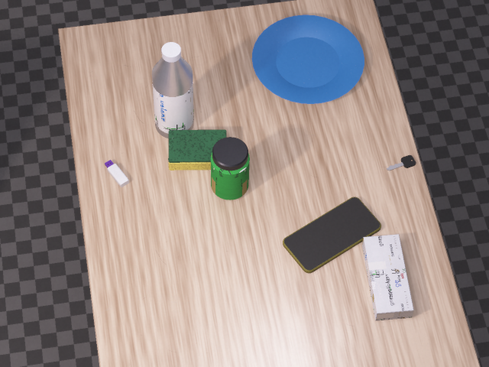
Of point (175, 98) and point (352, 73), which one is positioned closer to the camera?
point (175, 98)

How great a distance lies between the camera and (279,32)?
232.6 centimetres

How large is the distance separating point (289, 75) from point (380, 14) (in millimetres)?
1236

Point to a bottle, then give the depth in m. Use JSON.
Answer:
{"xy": [173, 91], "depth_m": 2.100}

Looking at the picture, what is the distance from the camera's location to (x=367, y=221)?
212.4cm

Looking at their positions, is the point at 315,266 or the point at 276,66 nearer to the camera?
the point at 315,266

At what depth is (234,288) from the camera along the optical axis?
206.3 cm

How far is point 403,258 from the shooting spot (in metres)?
2.067

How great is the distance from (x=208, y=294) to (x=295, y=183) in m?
0.249

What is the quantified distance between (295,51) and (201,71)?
0.168 meters

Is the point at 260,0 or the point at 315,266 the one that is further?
the point at 260,0

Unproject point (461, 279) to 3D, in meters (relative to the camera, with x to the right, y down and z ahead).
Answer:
(0.496, 0.219, 3.041)

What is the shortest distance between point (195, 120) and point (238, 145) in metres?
0.172

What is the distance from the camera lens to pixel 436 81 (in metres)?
3.347

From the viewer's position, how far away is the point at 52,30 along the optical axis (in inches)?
134.37

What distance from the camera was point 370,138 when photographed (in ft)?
7.288

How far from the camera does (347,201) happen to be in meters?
2.143

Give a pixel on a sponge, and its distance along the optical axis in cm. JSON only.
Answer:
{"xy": [192, 148], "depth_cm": 216.7}

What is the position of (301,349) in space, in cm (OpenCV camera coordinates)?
(8.6, 25.1, 200.8)
